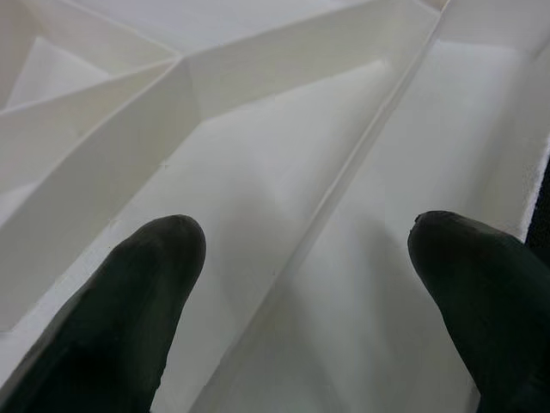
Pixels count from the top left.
Operator: What's the distance to the inner ribs @ (257, 94) from the camera position?
Options: 18.6 centimetres | 9.2 centimetres
Robot: 18.6 centimetres
Operator: Please determine how far apart the spot at (469, 138) and the inner ribs @ (257, 94) are.
Options: 10.7 centimetres | 6.2 centimetres
Robot: 10.7 centimetres
Operator: Which object, the spot at (338, 333) or the spot at (265, 223), has more distance to the camera?
Options: the spot at (338, 333) | the spot at (265, 223)
Robot: the spot at (265, 223)
Operator: Is the spot at (56, 167) more in the foreground than the spot at (469, 138)?
Options: No | Yes
Robot: Yes
